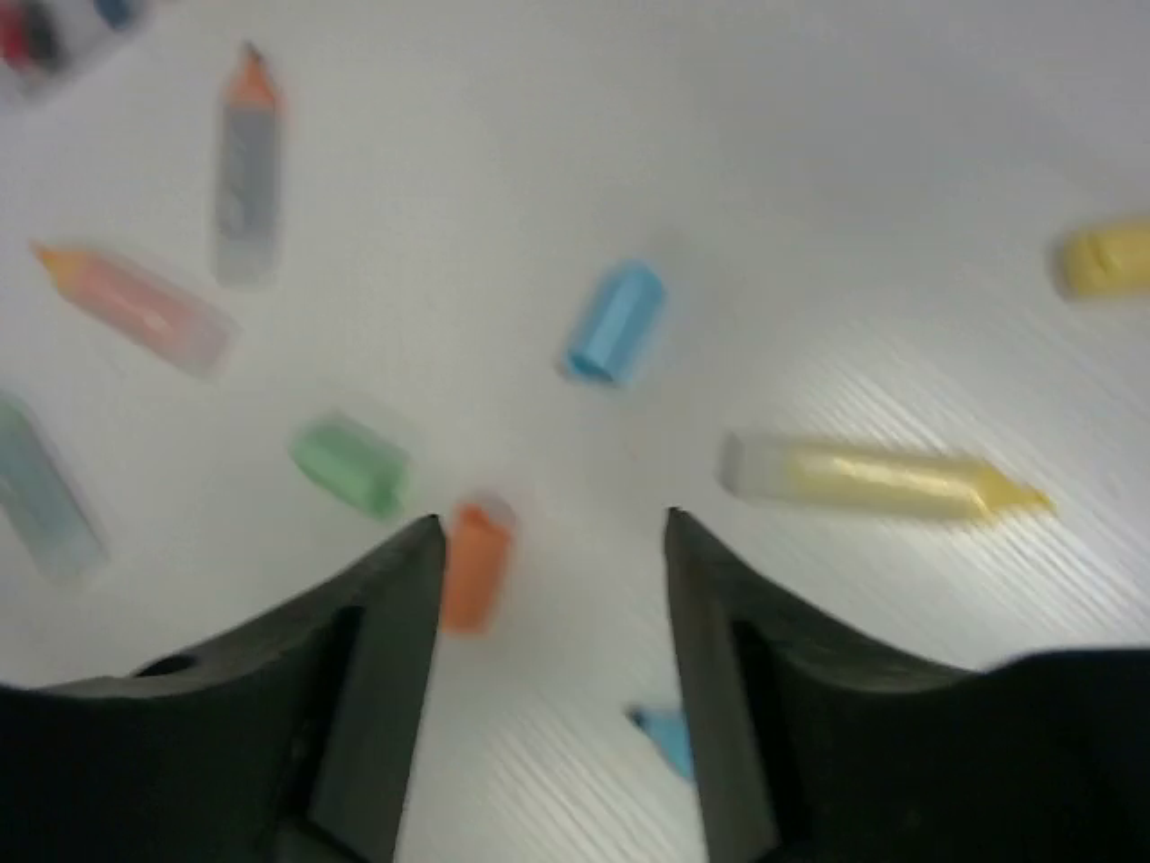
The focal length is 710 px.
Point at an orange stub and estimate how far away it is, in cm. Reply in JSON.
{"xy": [480, 540], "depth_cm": 25.0}
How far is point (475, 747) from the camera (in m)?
0.259
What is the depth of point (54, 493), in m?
0.297
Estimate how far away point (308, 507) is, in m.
0.280
